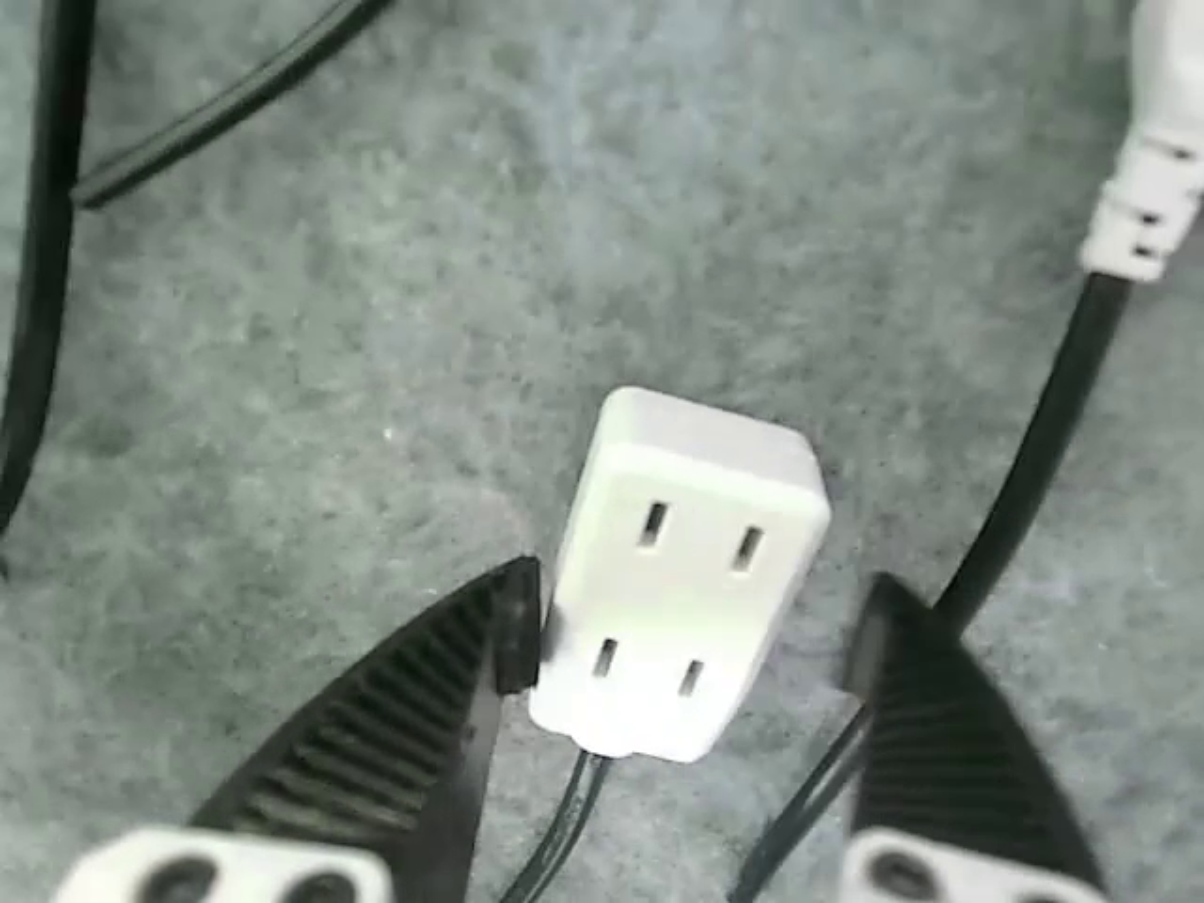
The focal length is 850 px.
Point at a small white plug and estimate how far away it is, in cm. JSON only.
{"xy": [700, 516], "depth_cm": 11.0}
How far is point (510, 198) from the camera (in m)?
0.12
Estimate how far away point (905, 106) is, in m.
0.11
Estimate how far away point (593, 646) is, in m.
0.12
